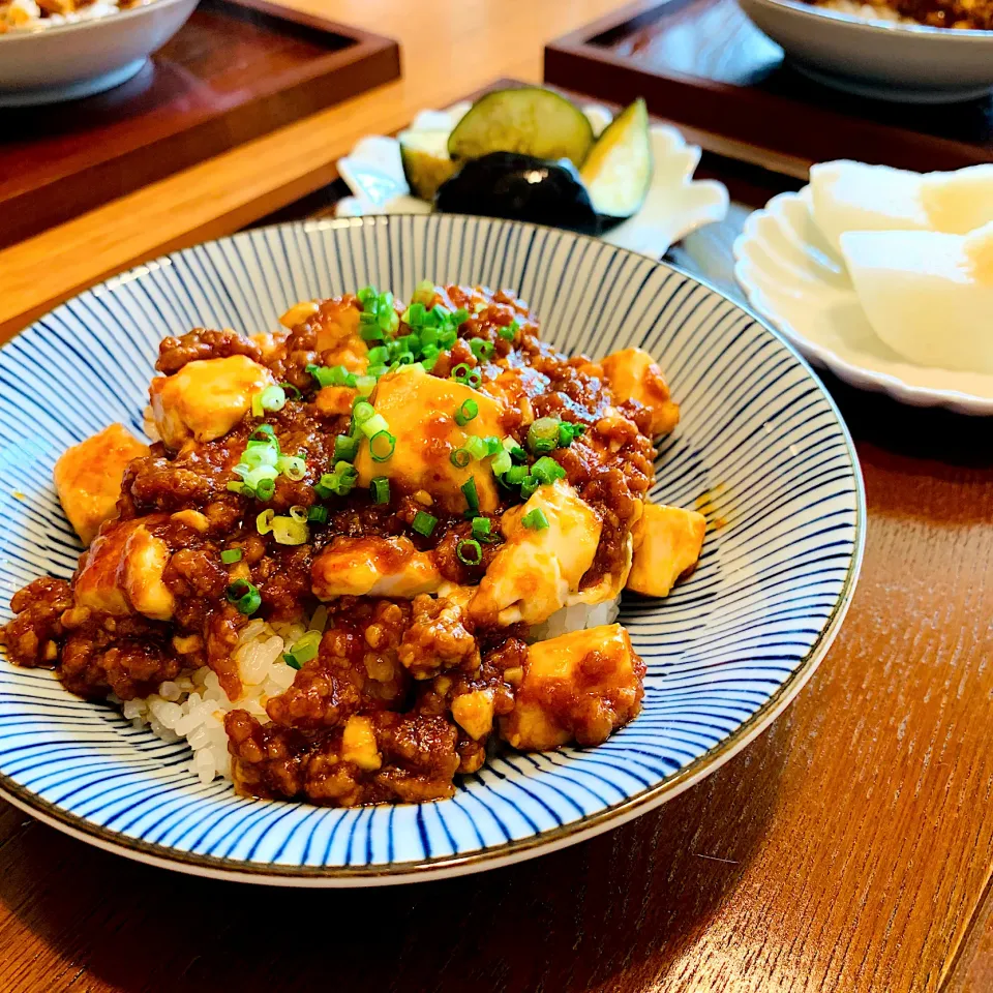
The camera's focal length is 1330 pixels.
- Can you measure the cubed tofu @ 432,438 to the pickled eggplant @ 519,191 (millimeters)? Just the number.
= 141
- Does the camera see the pickled eggplant @ 519,191 from a shorter distance than the cubed tofu @ 432,438?
= No
- Need depth of the white ceramic dish @ 635,234 from the camera. Measure in millimeters. Just the number.
= 441
- distance from camera to the spot at pixel 890,636 (millimeters)? Just the number.
= 331
- Tell me the distance between the camera and the spot at pixel 299,290. Measure in millimeters. Just the number.
= 387
- How far does the white ceramic dish @ 635,234 sit from the spot at pixel 890,636 (millimeters)? Just the number.
= 172
- Find the distance between the spot at pixel 428,418 and the camera. Measure in millimeters. Just the number.
= 313
- how far apart the spot at pixel 428,418 and the spot at pixel 400,527
Measure in millimeters. Just the number.
= 26
